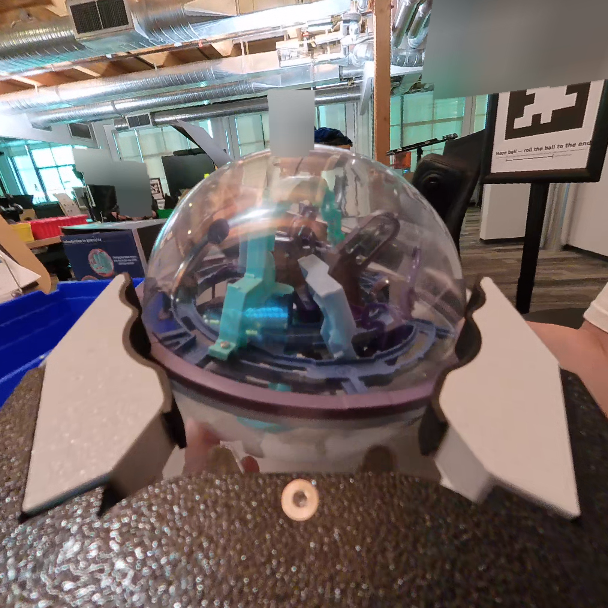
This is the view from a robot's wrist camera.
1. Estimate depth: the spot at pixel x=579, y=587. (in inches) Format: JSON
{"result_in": 1.8}
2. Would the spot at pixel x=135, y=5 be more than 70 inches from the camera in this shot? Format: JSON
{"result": true}
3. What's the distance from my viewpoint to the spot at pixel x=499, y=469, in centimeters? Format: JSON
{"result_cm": 5.9}
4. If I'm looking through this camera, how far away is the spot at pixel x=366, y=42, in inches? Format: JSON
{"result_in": 167.8}
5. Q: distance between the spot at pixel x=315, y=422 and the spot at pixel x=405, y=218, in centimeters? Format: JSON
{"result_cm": 8.8}
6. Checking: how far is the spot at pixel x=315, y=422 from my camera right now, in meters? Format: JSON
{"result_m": 0.096}
